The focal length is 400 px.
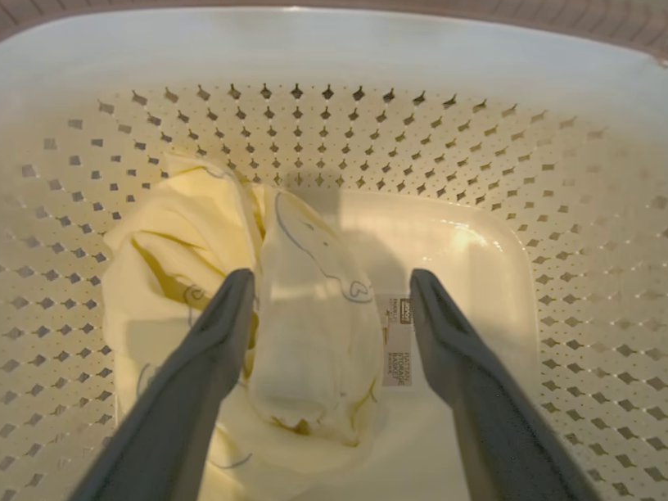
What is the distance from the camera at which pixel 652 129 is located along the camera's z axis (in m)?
0.126

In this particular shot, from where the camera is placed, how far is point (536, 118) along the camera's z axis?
154mm

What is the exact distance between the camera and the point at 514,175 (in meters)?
0.185

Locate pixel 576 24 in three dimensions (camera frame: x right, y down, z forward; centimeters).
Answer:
(7.5, -6.9, 11.6)

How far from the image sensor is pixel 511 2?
11.5 cm

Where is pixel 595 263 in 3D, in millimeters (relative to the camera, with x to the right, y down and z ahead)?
(110, 6, 166)

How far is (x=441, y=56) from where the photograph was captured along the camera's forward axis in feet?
0.442

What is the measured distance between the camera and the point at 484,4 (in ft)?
0.383

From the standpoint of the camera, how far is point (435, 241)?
0.237 m

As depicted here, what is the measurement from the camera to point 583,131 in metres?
0.145

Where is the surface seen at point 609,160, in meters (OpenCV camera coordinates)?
(0.103, -0.033, 0.144)

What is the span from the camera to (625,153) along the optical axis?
137 millimetres
